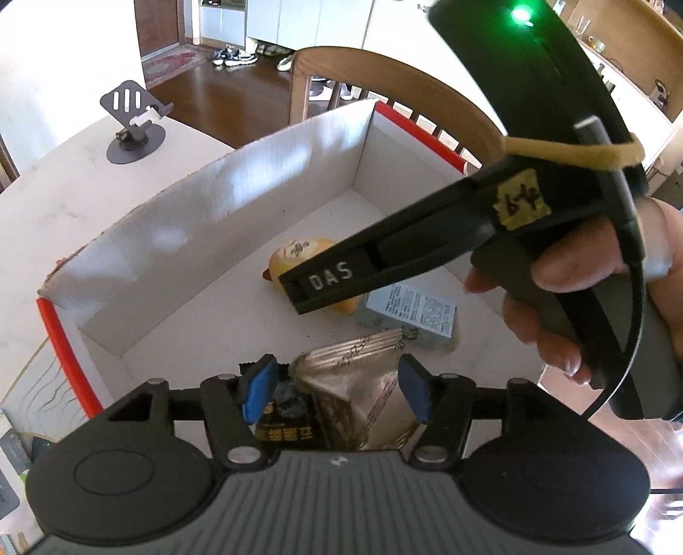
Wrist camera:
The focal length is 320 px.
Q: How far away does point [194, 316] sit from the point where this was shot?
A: 23.3 centimetres.
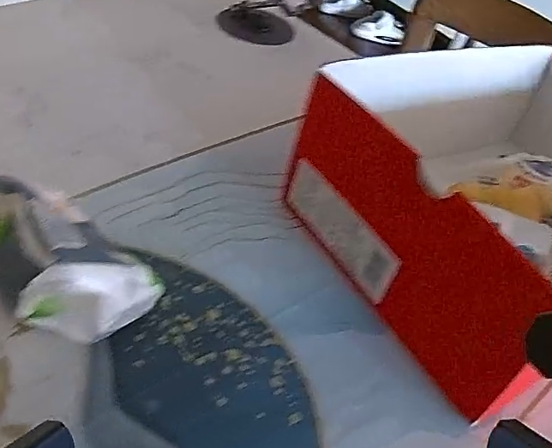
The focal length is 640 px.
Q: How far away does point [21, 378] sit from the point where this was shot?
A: 30.9 centimetres.
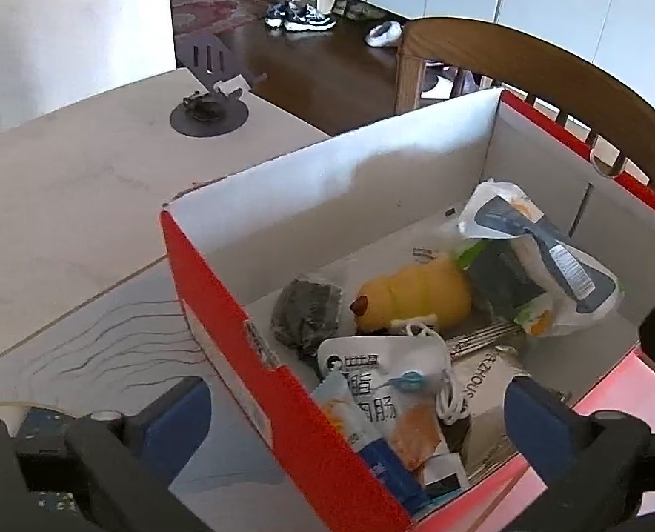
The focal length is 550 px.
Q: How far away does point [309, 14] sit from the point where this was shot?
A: 245.5 centimetres.
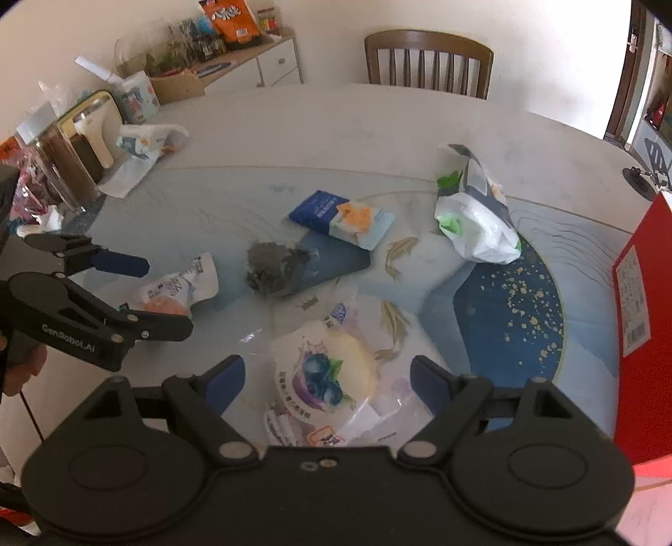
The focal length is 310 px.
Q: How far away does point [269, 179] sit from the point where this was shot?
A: 35.2 centimetres.
